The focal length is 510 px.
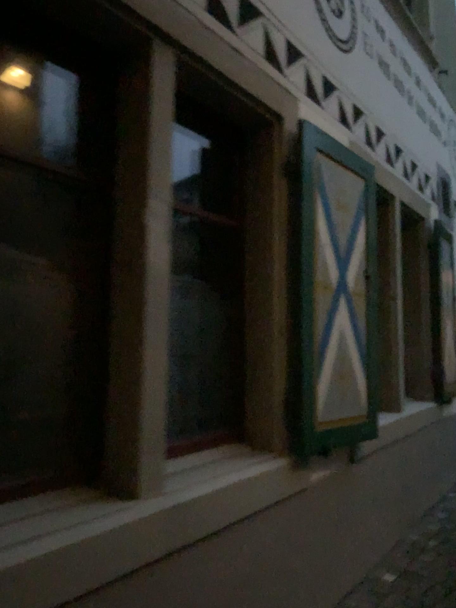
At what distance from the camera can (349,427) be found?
2574mm

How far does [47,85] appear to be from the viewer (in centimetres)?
206

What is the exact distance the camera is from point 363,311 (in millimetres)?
2912

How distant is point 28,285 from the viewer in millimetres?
1562

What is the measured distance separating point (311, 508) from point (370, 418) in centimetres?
62

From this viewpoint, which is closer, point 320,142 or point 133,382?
point 133,382

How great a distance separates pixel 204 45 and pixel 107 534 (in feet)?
5.54

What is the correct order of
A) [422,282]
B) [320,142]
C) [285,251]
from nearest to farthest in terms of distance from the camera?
[285,251] → [320,142] → [422,282]

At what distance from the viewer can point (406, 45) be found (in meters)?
4.31

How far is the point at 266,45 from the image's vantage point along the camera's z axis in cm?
229

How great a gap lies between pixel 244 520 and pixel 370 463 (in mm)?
1355

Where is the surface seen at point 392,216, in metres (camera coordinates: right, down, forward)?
(1.23, -0.60, 3.82)

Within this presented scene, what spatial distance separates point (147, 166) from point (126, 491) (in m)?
1.04

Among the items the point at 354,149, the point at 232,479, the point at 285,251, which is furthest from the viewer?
the point at 354,149

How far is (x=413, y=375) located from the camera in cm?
426

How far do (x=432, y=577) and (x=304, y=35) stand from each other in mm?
2999

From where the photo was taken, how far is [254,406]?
2291 millimetres

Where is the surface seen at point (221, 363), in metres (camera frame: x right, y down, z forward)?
(-0.03, 0.30, 2.36)

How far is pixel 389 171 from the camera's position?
368 cm

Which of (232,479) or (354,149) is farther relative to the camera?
(354,149)

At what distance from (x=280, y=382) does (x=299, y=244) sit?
2.08 ft

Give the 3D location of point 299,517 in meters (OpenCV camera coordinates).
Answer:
(0.32, 0.99, 2.31)

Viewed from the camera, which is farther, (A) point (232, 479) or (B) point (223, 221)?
(B) point (223, 221)
